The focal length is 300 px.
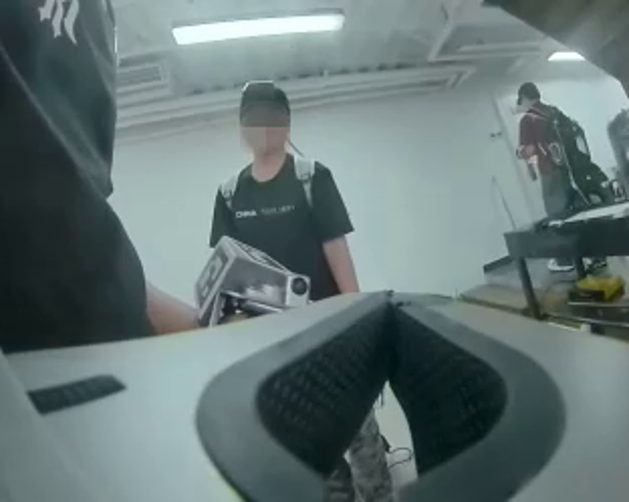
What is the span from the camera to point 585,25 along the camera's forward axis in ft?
4.750

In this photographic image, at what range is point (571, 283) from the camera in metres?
1.496

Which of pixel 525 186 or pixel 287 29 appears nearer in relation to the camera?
pixel 287 29

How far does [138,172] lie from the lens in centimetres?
304.8

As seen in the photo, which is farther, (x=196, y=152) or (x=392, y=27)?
(x=196, y=152)

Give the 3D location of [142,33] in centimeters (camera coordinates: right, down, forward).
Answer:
(-144.2, -153.9, 192.9)

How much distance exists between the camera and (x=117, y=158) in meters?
3.044

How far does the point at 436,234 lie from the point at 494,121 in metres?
1.637

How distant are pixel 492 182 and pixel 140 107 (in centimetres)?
375.8

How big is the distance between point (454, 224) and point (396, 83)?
1655mm

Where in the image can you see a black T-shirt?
[271,206]

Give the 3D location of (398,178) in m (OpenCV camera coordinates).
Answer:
(0.853, -0.725, 3.052)

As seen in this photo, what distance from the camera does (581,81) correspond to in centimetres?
305.1

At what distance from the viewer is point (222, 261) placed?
0.935ft

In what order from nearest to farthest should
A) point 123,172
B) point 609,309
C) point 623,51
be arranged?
point 609,309
point 623,51
point 123,172

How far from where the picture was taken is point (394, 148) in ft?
10.013

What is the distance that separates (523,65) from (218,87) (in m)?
3.754

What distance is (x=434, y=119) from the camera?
120.46 inches
